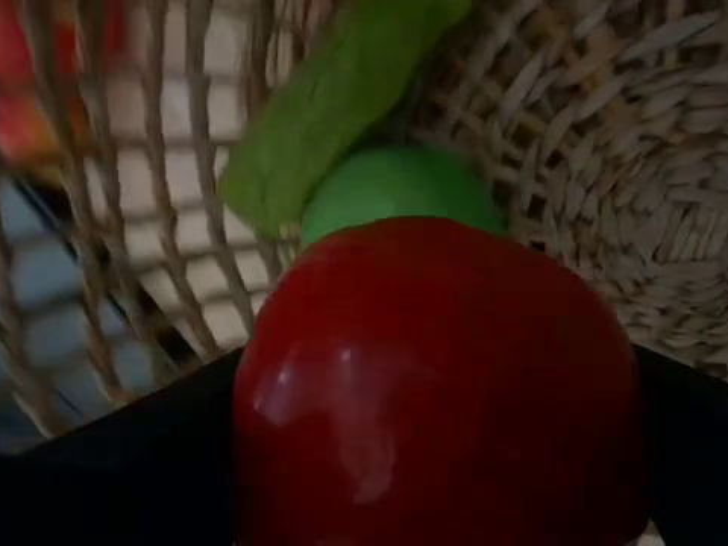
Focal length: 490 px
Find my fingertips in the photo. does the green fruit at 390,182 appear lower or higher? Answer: Higher
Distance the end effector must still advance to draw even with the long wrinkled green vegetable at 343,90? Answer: 98 mm
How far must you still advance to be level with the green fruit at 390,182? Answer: 81 mm
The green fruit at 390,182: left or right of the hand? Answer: Left
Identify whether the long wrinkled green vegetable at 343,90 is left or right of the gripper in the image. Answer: Left
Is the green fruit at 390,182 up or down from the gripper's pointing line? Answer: Up
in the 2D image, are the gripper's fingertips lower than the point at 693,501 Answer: No
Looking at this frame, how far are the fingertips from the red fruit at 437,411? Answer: 43 mm
